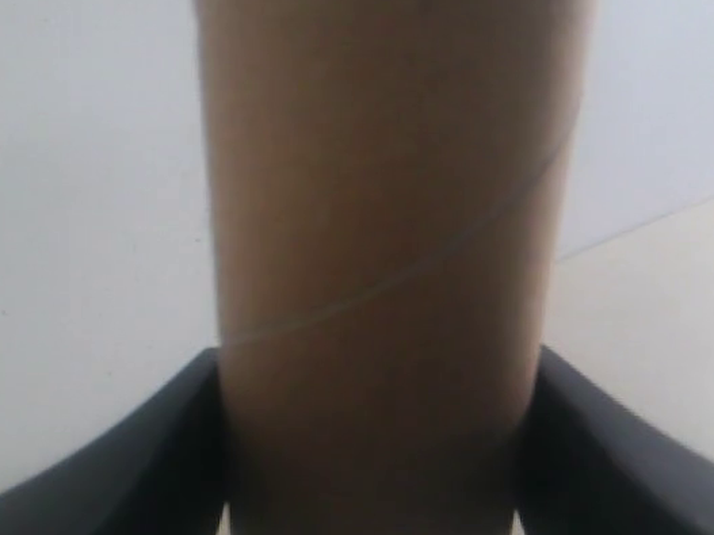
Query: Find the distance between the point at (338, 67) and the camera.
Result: ~3in
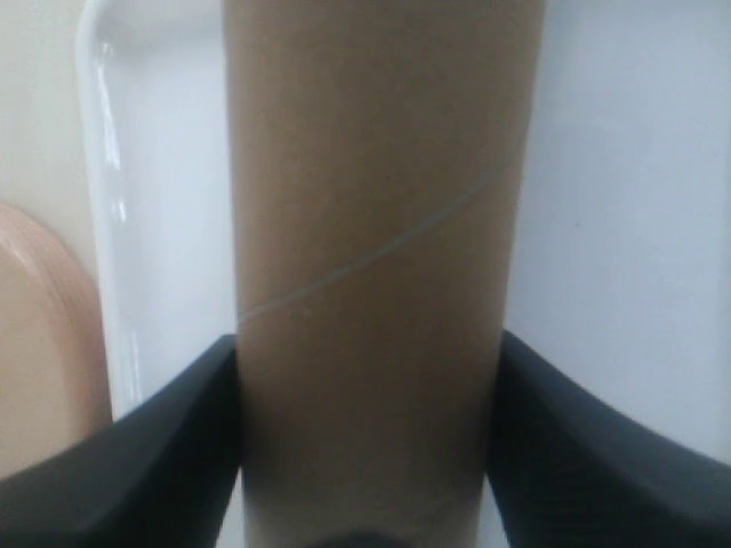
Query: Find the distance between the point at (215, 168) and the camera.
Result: ~7in
